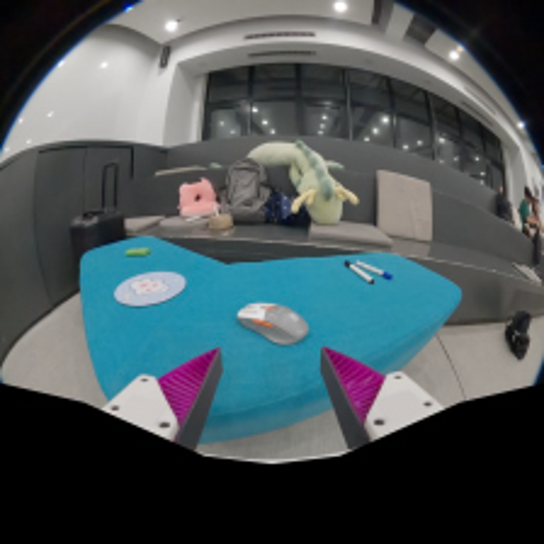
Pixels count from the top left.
What's the z-distance of the grey mouse from the camera? Measure in inches. Digits only.
13.1
narrower than 1 inch, the grey mouse? Reply YES or NO.
NO.
